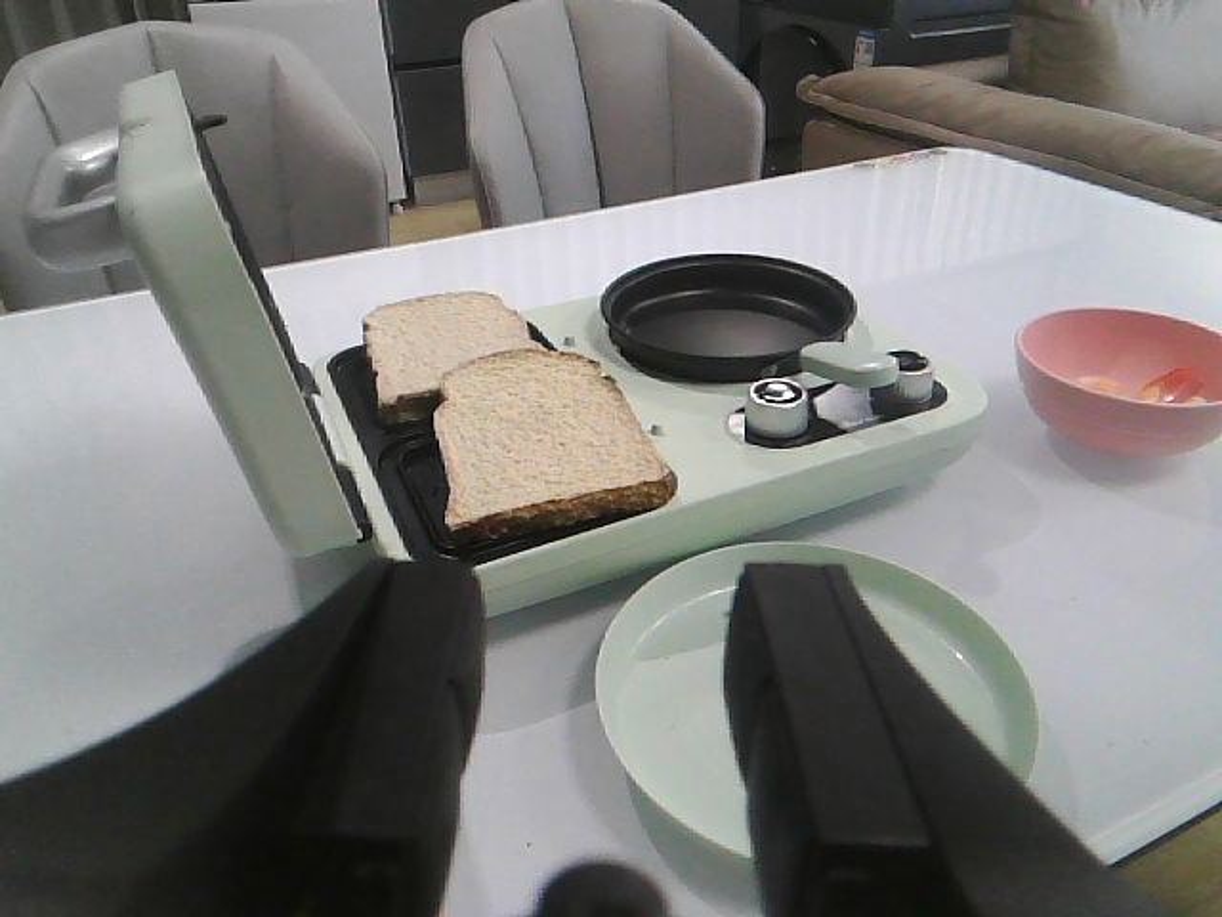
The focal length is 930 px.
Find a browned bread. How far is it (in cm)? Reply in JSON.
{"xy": [545, 444], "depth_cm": 46.9}
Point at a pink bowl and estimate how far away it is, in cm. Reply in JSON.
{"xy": [1121, 348], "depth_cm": 61.5}
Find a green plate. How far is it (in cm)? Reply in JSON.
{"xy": [659, 654], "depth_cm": 43.3}
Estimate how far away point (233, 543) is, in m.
0.531
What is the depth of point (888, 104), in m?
1.742
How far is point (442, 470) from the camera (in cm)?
49.1
